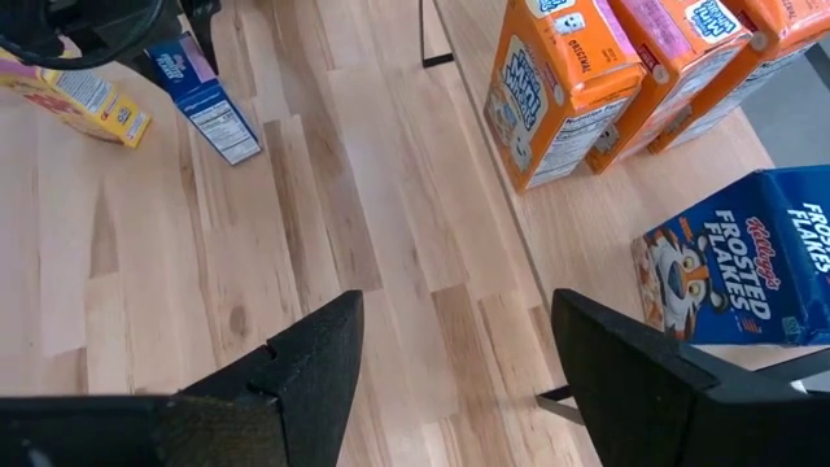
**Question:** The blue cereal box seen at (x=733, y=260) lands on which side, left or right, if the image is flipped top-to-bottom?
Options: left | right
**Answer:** right

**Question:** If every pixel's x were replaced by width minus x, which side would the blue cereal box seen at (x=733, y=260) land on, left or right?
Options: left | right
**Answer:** left

